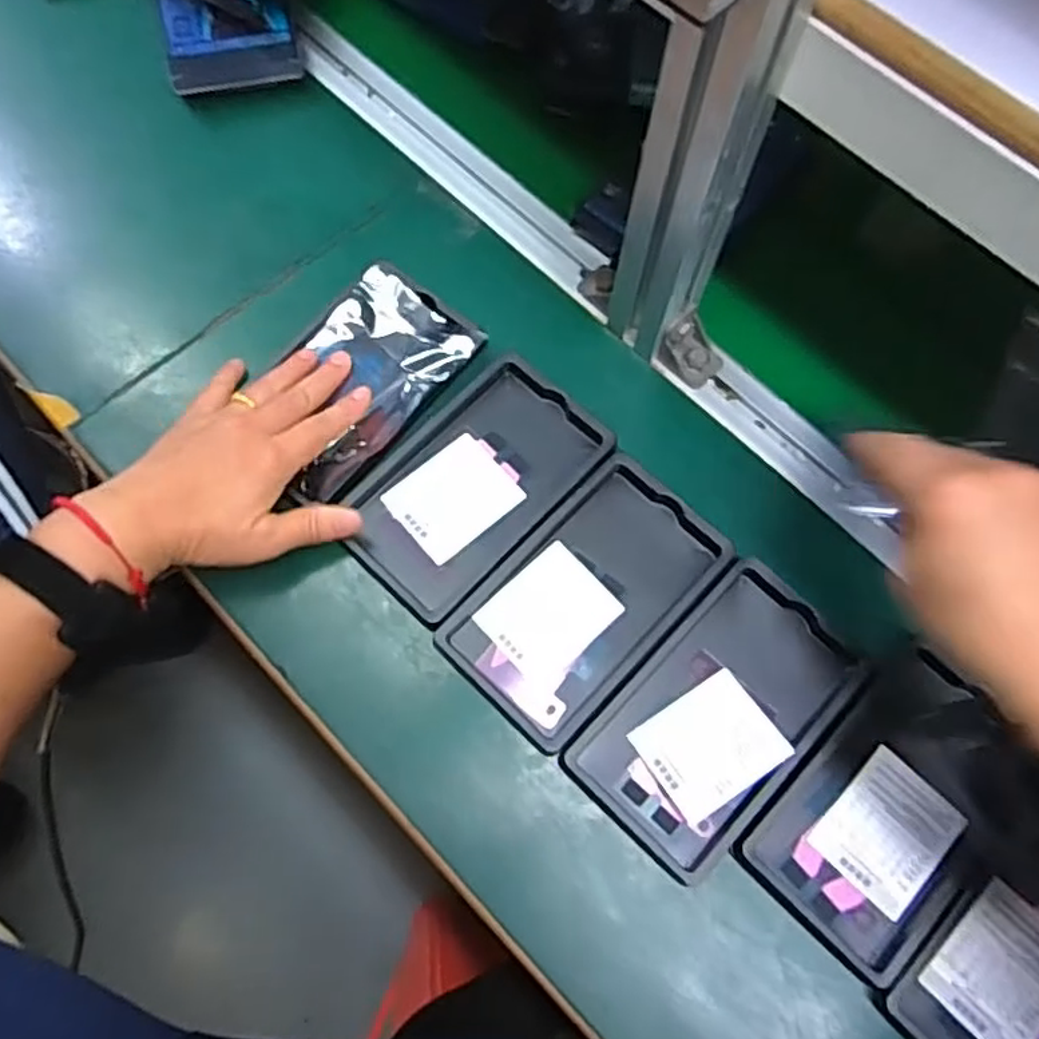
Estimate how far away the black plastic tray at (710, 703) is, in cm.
44.0
